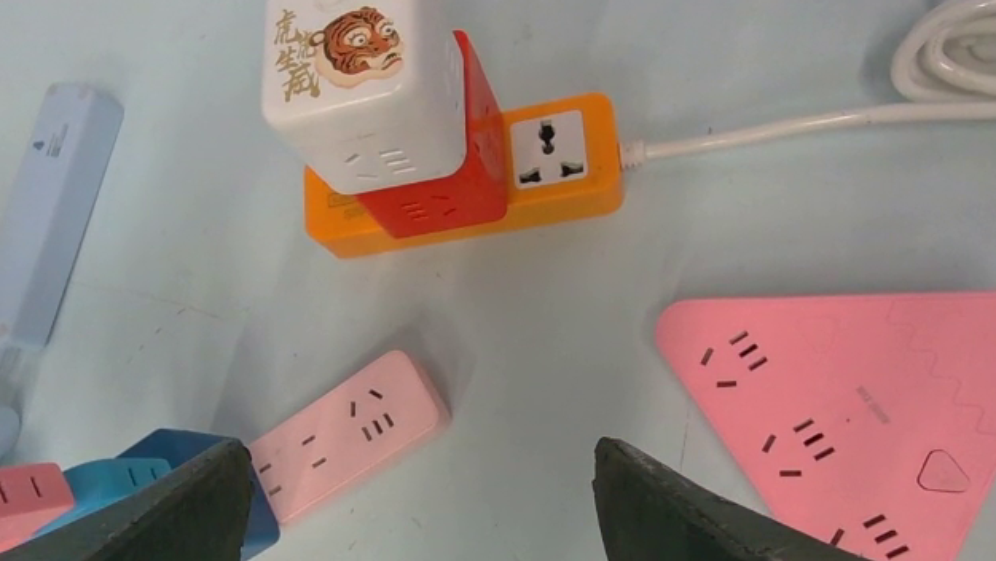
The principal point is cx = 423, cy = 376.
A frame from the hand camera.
Give me the position of the adaptor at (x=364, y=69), taking the gripper's closed fingertip point as the reference, in millimetres along the camera axes (x right, y down, z forward). (-18, -113, 64)
